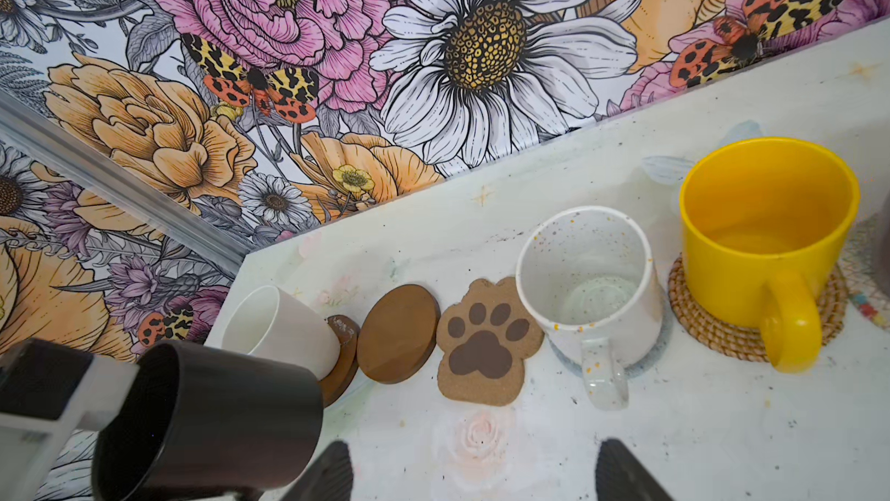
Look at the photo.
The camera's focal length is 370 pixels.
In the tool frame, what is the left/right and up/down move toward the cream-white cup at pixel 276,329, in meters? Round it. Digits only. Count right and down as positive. [-0.19, 0.14]
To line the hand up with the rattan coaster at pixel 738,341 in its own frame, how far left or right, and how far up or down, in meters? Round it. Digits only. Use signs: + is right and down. [0.19, 0.09]
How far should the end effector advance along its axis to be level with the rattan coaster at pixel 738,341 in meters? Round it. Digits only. 0.14
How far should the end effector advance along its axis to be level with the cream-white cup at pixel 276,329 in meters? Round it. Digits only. 0.23
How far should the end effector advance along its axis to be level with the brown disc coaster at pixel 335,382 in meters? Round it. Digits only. 0.25
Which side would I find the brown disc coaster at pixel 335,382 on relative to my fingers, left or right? left
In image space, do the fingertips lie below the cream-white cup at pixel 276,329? yes
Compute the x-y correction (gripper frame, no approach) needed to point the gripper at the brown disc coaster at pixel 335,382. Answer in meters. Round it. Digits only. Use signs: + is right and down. [-0.15, 0.23]
